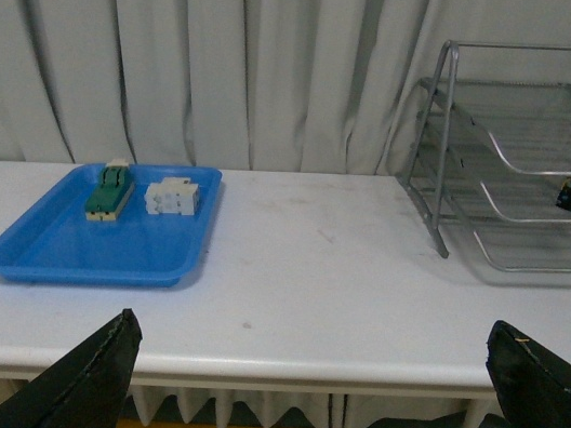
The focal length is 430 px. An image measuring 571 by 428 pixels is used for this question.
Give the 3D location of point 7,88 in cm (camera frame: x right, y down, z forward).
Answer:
(-47.8, -21.6, 72.1)

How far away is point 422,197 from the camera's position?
0.719 meters

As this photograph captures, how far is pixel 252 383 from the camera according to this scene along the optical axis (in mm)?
429

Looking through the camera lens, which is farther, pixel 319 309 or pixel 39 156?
pixel 39 156

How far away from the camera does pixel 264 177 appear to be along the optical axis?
806 millimetres

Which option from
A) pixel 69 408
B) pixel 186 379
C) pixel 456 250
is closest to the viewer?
pixel 69 408

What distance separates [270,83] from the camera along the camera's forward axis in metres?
0.729

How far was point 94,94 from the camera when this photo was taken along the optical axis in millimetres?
737

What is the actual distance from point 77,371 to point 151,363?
37.3cm

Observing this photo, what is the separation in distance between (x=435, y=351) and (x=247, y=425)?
0.928m

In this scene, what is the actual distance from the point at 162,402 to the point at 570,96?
1237mm

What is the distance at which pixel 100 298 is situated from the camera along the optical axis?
19.42 inches

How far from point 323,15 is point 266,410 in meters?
0.927

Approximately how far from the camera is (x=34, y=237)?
58.8 centimetres

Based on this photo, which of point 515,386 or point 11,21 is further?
point 11,21

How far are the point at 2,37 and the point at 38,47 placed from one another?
0.051 metres

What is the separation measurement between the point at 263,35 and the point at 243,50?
41 mm

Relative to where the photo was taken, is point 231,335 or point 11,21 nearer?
point 231,335

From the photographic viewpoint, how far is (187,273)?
50.2cm

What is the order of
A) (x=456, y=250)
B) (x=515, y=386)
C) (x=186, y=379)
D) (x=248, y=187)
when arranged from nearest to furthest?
(x=515, y=386) → (x=186, y=379) → (x=456, y=250) → (x=248, y=187)

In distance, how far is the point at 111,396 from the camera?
85 millimetres

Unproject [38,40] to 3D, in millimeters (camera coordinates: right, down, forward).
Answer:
(-409, -287, 699)

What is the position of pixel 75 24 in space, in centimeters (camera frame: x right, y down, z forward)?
(-33.3, -30.0, 67.2)
